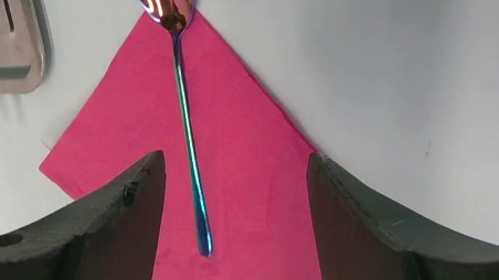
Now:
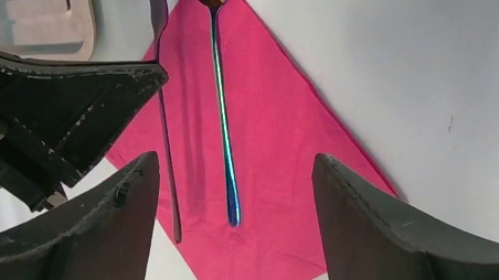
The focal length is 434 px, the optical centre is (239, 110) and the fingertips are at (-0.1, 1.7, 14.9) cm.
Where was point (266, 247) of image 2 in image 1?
[241, 276]
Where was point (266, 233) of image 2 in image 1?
[241, 262]
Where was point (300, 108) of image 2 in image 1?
[273, 135]
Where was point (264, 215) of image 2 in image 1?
[238, 244]
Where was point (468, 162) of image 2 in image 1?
[446, 186]
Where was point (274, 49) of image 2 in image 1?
[242, 74]
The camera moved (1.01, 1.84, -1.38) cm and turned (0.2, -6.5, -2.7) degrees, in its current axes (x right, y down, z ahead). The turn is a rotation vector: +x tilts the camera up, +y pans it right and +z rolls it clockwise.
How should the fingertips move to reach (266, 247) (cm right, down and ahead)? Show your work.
In image 1: (241, 276)
Lens distortion: small
Without the rotation = (241, 276) rotated by (-0.2, 6.5, 2.7) degrees = (283, 280)
Shift in y = 280 - 247 = 33 px
Pixels from centre = 280 - 110 = 170 px
Depth = (focal length * move down - pixels from centre * move ahead) / shift = (434 * 1.84 - 170 * (-1.38)) / 33 = (798.56 - (-234.6)) / 33 = 1033.16 / 33 = 31.3 cm
Right of the camera = (x - centre x) * depth / focal length = (266 - 239) * 31.3 / 434 = 1.9 cm
Down from the camera = (y - centre y) * depth / focal length = (247 - 110) * 31.3 / 434 = 9.9 cm
From the fingertips = (right, down, depth) - fingertips = (1.9, 9.9, 31.3) - (-0.1, 1.7, 14.9) = (2.0, 8.2, 16.4) cm
Between the fingers? no
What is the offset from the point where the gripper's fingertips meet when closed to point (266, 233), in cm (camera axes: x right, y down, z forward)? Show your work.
In image 1: (241, 262)
Lens distortion: small
Without the rotation = (241, 262) rotated by (-0.2, 6.5, 2.7) degrees = (283, 266)
Shift in y = 266 - 233 = 33 px
Pixels from centre = 266 - 110 = 156 px
Depth = (focal length * move down - pixels from centre * move ahead) / shift = (434 * 1.84 - 156 * (-1.38)) / 33 = (798.56 - (-215.28)) / 33 = 1013.84 / 33 = 30.7 cm
Right of the camera = (x - centre x) * depth / focal length = (266 - 239) * 30.7 / 434 = 1.9 cm
Down from the camera = (y - centre y) * depth / focal length = (233 - 110) * 30.7 / 434 = 8.7 cm
From the fingertips = (right, down, depth) - fingertips = (1.9, 8.7, 30.7) - (-0.1, 1.7, 14.9) = (2.0, 7.0, 15.8) cm
Between the fingers? no
